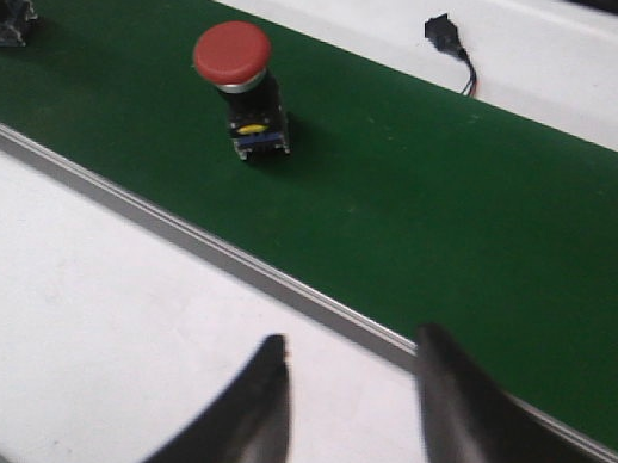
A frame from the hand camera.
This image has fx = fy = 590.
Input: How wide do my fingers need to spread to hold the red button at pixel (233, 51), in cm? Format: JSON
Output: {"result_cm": 3.4}
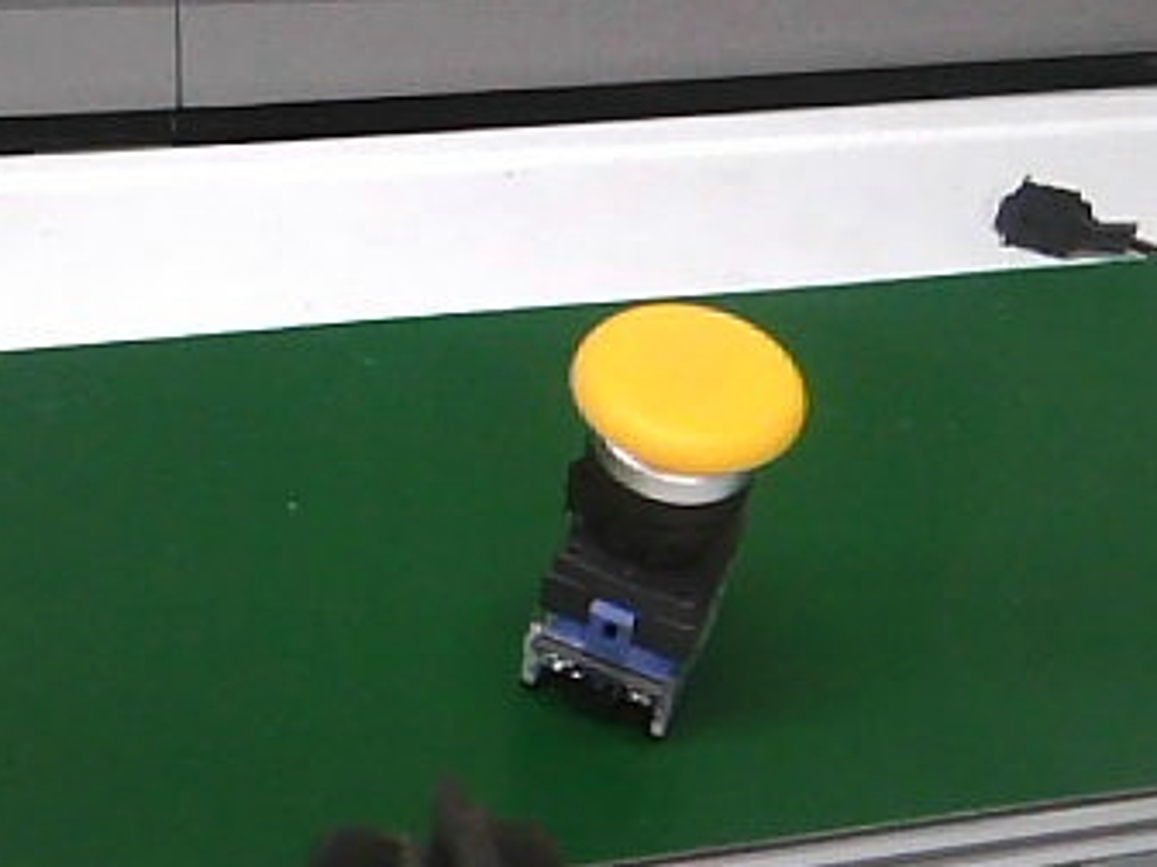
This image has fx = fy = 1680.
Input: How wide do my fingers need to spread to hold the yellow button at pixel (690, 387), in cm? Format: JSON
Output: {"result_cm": 3.6}
